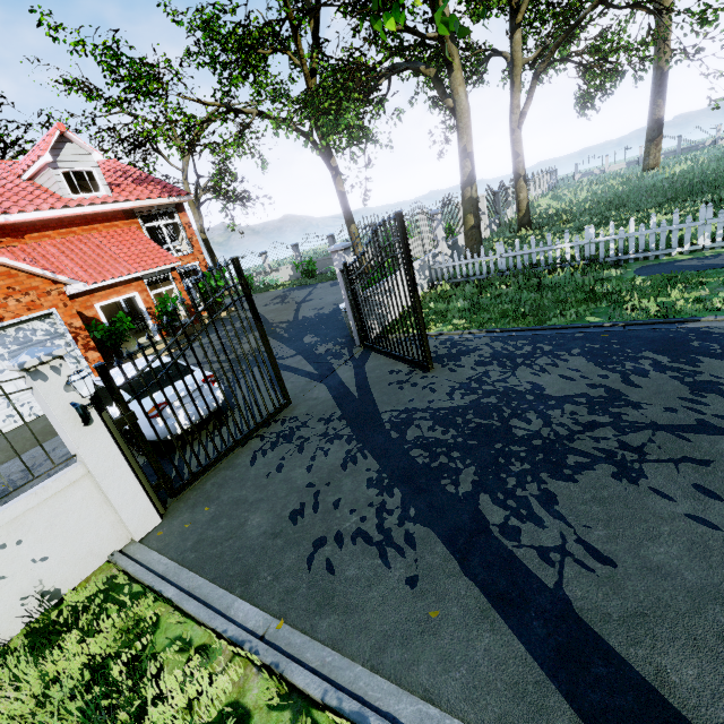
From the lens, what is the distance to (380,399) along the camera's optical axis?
647cm

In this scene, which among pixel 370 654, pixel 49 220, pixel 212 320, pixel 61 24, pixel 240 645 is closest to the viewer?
pixel 370 654

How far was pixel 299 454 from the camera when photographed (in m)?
5.55

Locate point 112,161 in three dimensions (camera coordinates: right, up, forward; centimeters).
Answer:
(-1422, 1145, 2064)

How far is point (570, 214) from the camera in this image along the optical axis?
1845 centimetres

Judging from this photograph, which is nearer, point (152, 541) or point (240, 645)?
point (240, 645)

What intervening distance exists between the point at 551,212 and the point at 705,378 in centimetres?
1947

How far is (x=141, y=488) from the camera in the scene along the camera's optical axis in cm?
471

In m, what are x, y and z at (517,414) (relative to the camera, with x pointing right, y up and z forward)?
(2.17, -0.73, 5.05)

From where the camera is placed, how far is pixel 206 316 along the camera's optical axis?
66.2ft

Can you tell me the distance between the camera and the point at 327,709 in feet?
8.37

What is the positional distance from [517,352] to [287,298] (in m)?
15.6

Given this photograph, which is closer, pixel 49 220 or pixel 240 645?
pixel 240 645

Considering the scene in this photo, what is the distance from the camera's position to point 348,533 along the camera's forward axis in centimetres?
390

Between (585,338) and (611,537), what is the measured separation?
4498 mm

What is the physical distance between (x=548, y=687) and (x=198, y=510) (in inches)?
169

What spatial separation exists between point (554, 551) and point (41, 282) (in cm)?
1297

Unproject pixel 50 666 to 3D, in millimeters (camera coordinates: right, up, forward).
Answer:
(-2857, -2795, 3318)

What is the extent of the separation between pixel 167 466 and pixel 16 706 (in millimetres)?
3480

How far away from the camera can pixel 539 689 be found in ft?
7.68

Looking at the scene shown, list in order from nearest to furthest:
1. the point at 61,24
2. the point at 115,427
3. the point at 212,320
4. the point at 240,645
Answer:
1. the point at 240,645
2. the point at 115,427
3. the point at 212,320
4. the point at 61,24

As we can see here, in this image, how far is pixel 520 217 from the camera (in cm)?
1738

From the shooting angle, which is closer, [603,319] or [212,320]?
[212,320]
